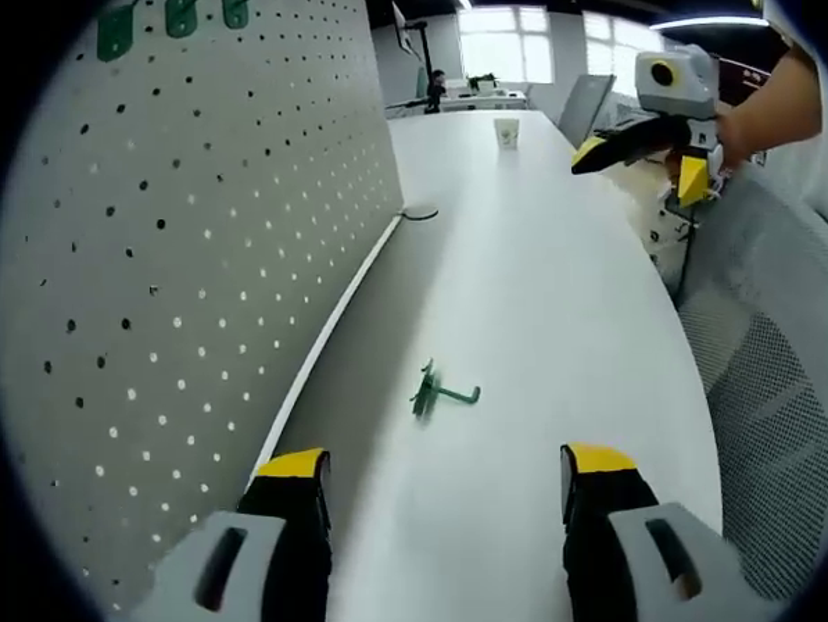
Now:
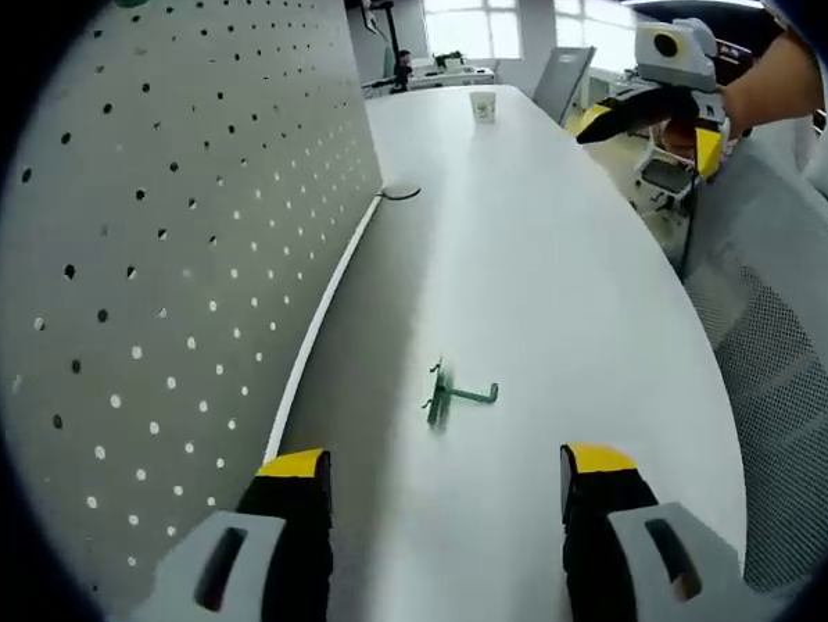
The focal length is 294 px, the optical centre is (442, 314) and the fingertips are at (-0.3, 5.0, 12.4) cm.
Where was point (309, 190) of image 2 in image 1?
[333, 208]
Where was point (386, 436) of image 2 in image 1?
[376, 427]
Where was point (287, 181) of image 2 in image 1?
[312, 198]
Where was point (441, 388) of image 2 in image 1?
[428, 385]
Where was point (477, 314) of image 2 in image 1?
[473, 326]
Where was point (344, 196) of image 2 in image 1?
[365, 214]
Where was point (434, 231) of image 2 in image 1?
[446, 250]
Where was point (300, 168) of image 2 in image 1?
[324, 186]
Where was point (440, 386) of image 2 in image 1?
[427, 383]
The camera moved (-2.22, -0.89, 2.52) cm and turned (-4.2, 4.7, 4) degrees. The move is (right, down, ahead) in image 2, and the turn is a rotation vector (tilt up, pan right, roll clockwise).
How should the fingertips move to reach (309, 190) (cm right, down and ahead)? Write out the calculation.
Same point in image 1: (333, 208)
Lens distortion: too large to triangulate
Estimated depth: about 21.9 cm
Right of the camera: about -11.5 cm
Down from the camera: about -10.7 cm
Offset = (right, down, depth) - fingertips = (-11.5, -10.7, 21.9) - (-0.3, 5.0, 12.4) = (-11.2, -15.7, 9.5) cm
If I closed now, would that point be between the fingertips? no
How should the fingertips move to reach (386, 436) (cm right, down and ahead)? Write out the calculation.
Same point in image 1: (376, 427)
Lens distortion: small
Corrected for the turn = (376, 427) rotated by (4.2, -4.7, -4) degrees = (360, 410)
Disparity in x = 360 - 386 = -26 px
Pixels from centre = 360 - 442 = -82 px
Depth = (focal length * move right - pixels from centre * move ahead) / disparity = (294 * (-2.22) - (-82) * 2.52) / (-26) = (-652.68 - (-206.64)) / (-26) = -446.04 / (-26) = 17.2 cm
Right of the camera: about -3.6 cm
Down from the camera: about 7.7 cm
Offset = (right, down, depth) - fingertips = (-3.6, 7.7, 17.2) - (-0.3, 5.0, 12.4) = (-3.3, 2.7, 4.8) cm
If I closed now, would that point be between the fingertips? no
